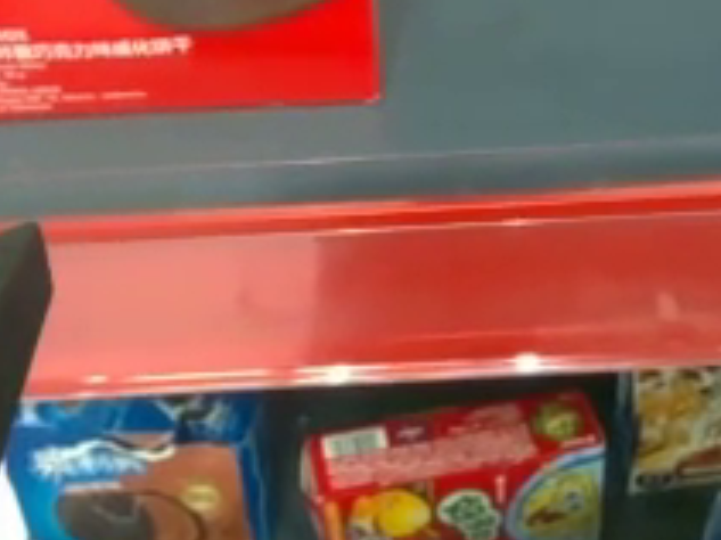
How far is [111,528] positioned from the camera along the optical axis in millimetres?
577

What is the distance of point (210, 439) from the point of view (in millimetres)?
536

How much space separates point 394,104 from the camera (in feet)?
0.79

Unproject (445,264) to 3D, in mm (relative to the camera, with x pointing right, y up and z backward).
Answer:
(18, 1, -228)

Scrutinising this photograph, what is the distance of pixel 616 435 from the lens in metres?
0.59

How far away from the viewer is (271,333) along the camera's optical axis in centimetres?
23.4

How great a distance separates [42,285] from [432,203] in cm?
11.4

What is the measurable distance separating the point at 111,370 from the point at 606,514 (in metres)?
0.42

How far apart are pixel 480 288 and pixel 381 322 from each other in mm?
22

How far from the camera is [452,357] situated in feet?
0.78

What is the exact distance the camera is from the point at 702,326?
0.770 ft

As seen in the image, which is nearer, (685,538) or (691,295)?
(691,295)

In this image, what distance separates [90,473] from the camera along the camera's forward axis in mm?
552

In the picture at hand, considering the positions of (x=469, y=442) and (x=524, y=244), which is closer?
(x=524, y=244)

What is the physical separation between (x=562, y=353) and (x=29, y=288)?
5.60 inches

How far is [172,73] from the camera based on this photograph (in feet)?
0.76

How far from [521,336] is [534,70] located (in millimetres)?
60

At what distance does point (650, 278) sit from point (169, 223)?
0.10m

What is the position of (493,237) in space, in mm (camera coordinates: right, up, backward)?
(27, 6, -226)

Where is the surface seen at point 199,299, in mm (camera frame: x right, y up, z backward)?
(-33, -6, -231)
